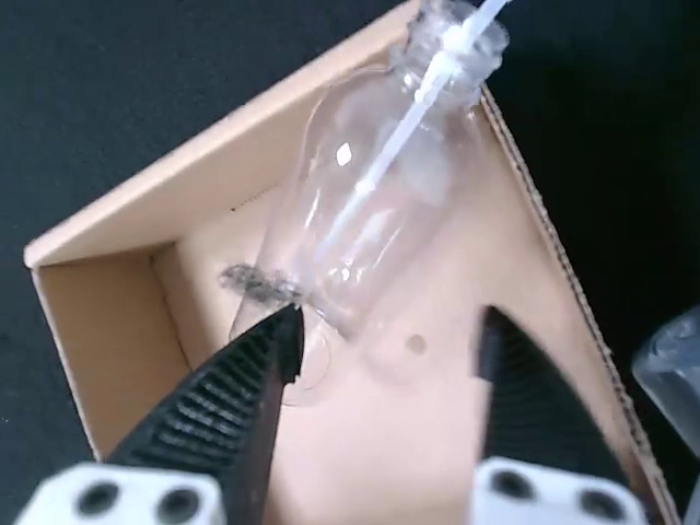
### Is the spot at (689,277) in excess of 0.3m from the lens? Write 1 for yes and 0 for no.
0

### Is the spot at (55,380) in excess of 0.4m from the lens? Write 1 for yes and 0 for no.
0

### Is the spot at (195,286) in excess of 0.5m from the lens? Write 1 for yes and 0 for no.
0

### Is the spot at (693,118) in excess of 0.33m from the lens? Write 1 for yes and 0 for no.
0

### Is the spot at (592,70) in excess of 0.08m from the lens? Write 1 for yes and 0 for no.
1

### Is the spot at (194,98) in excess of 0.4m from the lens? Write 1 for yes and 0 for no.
0

